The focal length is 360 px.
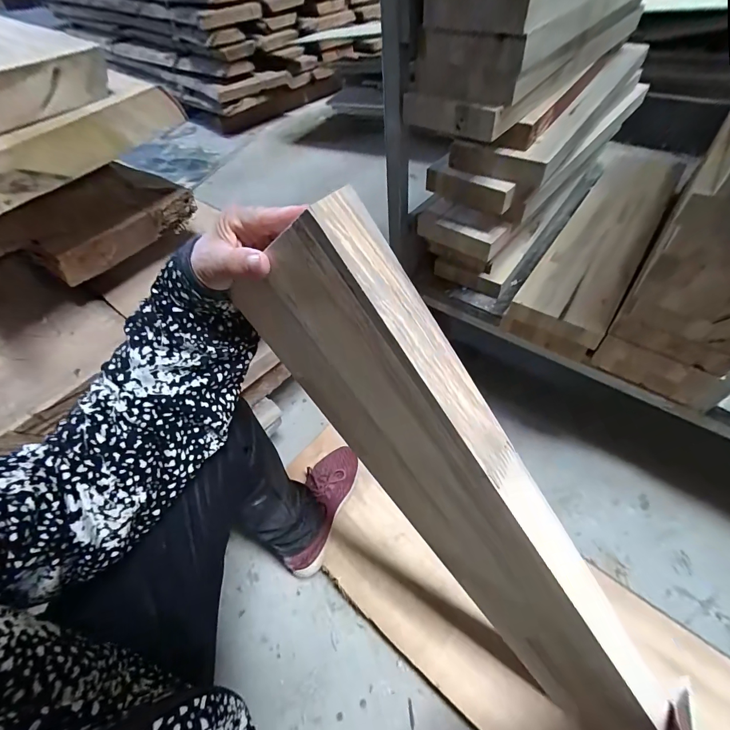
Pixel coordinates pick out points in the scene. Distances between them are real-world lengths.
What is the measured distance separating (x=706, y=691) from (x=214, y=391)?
0.72 m

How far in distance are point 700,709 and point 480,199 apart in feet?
2.55

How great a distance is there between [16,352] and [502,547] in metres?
0.62

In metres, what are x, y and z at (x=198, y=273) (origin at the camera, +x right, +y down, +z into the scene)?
(-0.116, -0.064, 0.250)

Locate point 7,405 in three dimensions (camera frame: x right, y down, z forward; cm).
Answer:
(-42.5, 4.8, 42.7)

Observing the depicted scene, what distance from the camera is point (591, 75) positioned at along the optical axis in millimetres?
688

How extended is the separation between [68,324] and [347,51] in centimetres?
259.1

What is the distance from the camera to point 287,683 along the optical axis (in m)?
0.56

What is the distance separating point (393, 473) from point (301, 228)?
8.59 inches

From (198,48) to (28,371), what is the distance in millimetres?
2275

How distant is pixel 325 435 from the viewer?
31.06 inches

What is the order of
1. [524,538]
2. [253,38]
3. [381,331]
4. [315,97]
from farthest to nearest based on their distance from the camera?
[315,97] > [253,38] > [524,538] > [381,331]

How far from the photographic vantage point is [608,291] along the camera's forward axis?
0.62 metres

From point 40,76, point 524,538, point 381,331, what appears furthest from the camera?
point 40,76

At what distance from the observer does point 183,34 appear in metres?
2.02

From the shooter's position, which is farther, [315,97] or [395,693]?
[315,97]

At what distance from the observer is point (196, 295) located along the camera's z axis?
0.27m

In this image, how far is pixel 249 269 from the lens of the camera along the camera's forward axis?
22.3 cm

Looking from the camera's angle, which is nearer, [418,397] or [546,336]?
[418,397]

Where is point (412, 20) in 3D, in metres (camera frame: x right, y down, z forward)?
(0.063, -0.453, 0.473)

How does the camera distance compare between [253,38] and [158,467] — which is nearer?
[158,467]

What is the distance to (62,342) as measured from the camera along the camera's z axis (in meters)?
0.48

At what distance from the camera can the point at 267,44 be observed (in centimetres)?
201.6
